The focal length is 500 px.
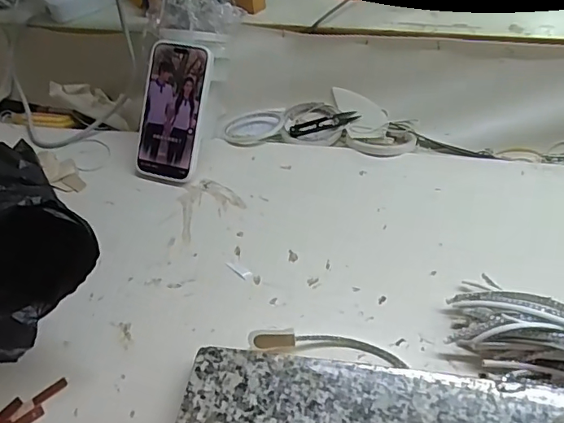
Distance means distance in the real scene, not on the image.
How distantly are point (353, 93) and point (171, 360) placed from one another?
1.502ft

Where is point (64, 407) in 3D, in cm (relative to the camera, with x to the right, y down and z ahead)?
(-19.0, 17.1, 43.8)

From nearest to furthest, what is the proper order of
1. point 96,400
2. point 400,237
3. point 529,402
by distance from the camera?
point 529,402, point 96,400, point 400,237

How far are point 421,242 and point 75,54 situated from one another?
2.147 ft

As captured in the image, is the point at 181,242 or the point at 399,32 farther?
the point at 399,32

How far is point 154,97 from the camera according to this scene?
0.63 m

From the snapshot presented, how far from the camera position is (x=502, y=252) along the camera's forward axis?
52.7 centimetres

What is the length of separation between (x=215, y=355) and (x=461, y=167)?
37.6 centimetres

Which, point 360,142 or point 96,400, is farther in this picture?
point 360,142

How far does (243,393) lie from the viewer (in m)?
0.41

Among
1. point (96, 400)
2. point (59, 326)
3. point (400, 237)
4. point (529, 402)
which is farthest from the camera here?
point (400, 237)

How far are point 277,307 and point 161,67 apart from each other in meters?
0.34

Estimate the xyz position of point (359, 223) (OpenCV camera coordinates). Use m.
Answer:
(0.087, 0.013, 0.565)

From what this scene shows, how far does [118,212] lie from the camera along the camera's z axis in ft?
2.00

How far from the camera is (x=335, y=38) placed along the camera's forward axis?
0.70 meters

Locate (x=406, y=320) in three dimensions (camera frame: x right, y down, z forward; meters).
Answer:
(0.119, 0.104, 0.478)

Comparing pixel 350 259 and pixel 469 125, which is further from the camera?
pixel 469 125

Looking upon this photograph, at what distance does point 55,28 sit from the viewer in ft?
2.65

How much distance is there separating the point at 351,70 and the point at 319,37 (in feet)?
0.21

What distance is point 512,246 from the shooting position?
0.53 metres

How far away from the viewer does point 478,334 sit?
1.413 ft

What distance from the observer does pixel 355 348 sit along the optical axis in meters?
0.46

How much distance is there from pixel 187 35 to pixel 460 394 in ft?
1.69
